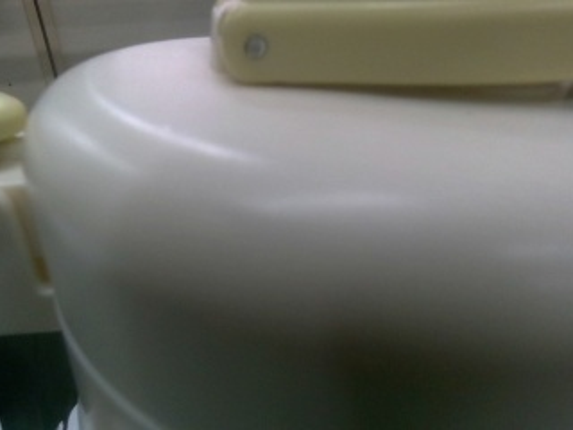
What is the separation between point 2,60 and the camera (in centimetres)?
104.8

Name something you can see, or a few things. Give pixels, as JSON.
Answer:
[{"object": "pale yellow flat handle", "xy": [430, 42]}]

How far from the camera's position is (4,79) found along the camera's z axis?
1077 mm

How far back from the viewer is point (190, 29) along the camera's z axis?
1315 mm

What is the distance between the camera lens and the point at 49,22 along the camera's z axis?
1075 millimetres

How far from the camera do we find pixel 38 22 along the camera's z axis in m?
1.056

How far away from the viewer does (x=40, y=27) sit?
1065 mm

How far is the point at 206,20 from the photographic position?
1329mm
